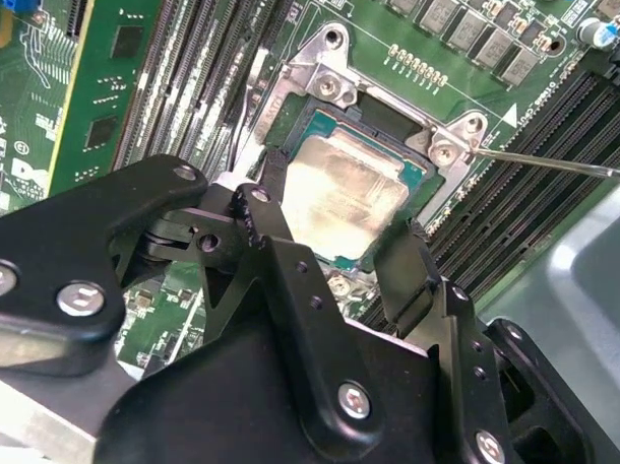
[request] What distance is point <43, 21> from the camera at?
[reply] 12.4cm
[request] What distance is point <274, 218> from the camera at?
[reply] 10.4cm
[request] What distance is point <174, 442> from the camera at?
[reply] 5.1cm
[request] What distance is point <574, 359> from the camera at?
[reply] 13.9cm
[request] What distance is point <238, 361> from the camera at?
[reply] 6.6cm
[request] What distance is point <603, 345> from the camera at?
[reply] 13.3cm
